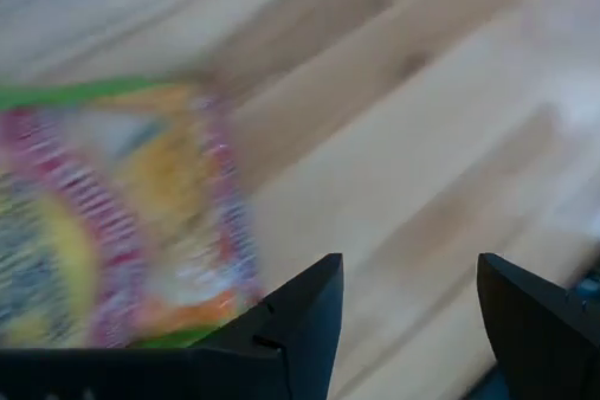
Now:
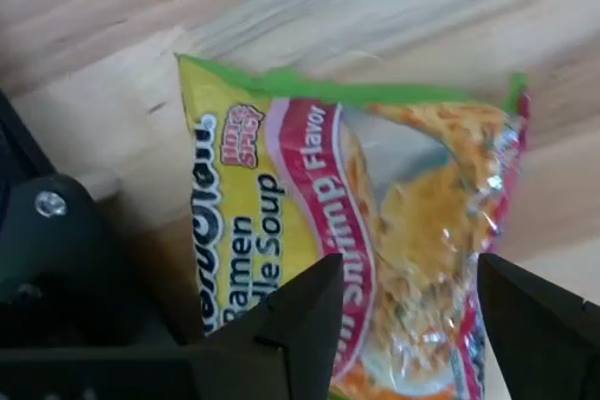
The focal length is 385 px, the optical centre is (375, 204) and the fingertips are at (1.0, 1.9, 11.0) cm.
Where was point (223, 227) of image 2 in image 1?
out of view
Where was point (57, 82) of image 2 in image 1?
out of view
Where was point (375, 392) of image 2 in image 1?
[171, 312]
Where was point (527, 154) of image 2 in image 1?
[226, 114]
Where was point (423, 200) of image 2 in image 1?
[153, 160]
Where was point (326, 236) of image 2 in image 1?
[83, 207]
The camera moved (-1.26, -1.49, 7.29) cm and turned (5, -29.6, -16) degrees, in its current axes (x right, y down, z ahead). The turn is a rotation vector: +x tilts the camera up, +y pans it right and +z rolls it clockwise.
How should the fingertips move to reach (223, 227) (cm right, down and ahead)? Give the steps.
In image 1: out of view, so can't triangulate
Depth ≈ 11.2 cm
Right of the camera = (x − centre x) × depth / focal length = (223 − 375) × 11.2 / 385 = -4.4 cm
Down from the camera = (y − centre y) × depth / focal length = (227 − 204) × 11.2 / 385 = 0.7 cm
From the fingertips = (right, down, depth) − fingertips = (-4.4, 0.7, 11.2) − (1.0, 1.9, 11.0) = (-5.4, -1.2, 0.2) cm
Between the fingers? no
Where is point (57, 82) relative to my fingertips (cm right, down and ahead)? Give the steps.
In image 1: out of view, so can't triangulate
Depth ≈ 12.9 cm
Right of the camera ≈ -10.8 cm
Down from the camera ≈ -4.2 cm
From the fingertips = (right, down, depth) − fingertips = (-10.8, -4.2, 12.9) − (1.0, 1.9, 11.0) = (-11.8, -6.1, 1.9) cm
Between the fingers? no
